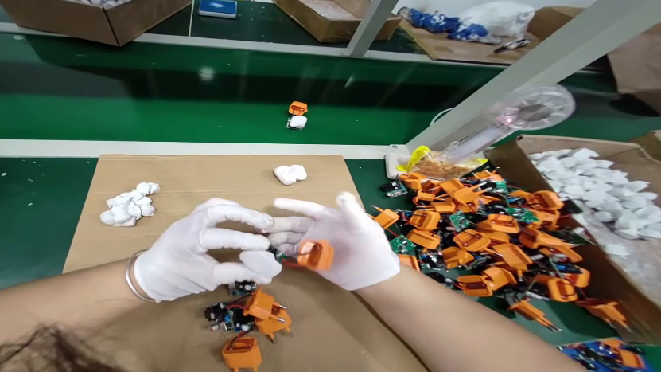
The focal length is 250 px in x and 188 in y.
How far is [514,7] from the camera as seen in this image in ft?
3.27

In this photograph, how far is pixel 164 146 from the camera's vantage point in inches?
13.12

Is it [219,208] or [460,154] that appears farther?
[460,154]

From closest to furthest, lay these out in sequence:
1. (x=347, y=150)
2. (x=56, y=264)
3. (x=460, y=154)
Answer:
(x=56, y=264)
(x=460, y=154)
(x=347, y=150)

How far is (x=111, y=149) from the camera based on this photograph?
29.9 cm

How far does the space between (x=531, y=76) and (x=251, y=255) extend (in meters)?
0.41

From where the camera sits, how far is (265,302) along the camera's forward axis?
244 mm

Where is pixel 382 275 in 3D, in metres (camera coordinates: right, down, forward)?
(0.044, 0.109, 0.261)

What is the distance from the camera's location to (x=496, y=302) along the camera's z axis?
40.6cm

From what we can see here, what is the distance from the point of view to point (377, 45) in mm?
792

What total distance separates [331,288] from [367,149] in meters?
0.31

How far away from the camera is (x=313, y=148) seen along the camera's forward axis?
0.44 meters

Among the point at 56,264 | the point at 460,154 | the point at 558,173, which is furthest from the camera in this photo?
the point at 558,173

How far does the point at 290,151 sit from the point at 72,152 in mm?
332

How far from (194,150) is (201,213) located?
0.20 metres

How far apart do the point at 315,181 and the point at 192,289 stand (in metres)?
0.26

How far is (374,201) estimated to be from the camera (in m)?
0.42

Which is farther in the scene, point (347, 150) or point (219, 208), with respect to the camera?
point (347, 150)

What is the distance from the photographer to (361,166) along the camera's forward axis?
463 mm

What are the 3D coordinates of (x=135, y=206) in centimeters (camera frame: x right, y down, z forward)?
(-23.7, 3.4, 25.9)

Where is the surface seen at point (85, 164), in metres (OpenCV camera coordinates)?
(-0.344, -0.040, 0.279)

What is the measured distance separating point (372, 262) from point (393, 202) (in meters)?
0.20
